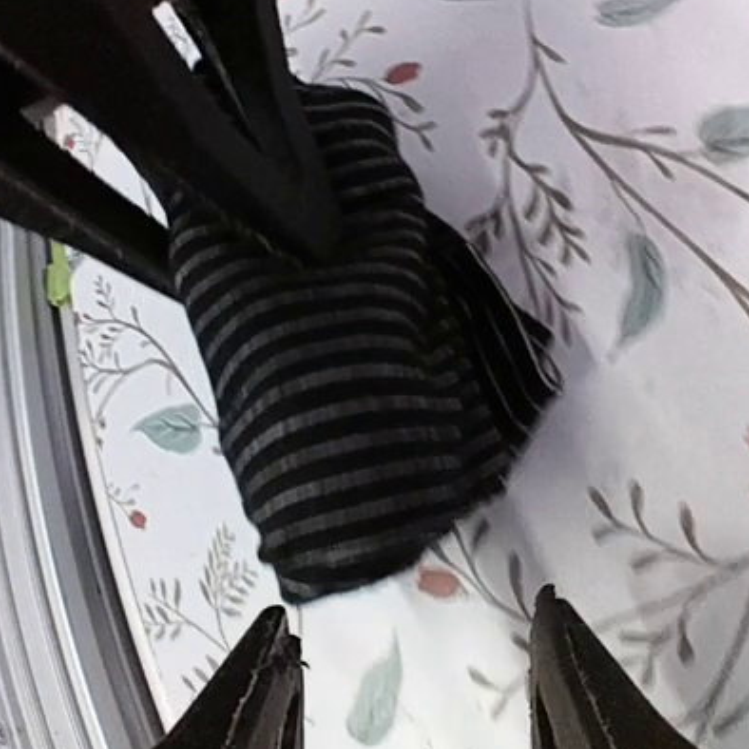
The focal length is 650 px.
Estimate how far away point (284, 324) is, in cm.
10.5
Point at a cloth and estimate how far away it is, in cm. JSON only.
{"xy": [384, 381], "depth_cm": 10.4}
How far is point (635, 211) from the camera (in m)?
0.132
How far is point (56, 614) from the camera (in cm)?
19.4
